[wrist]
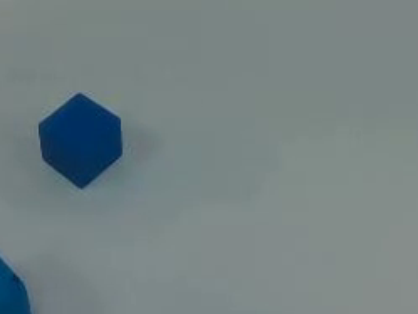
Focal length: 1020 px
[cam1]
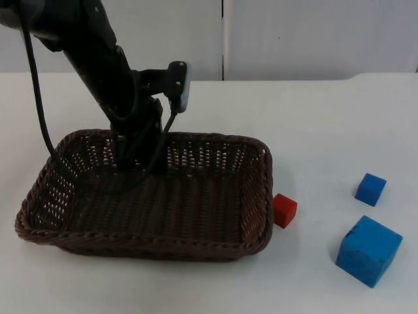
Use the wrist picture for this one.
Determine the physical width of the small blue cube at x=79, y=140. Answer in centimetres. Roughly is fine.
4 cm
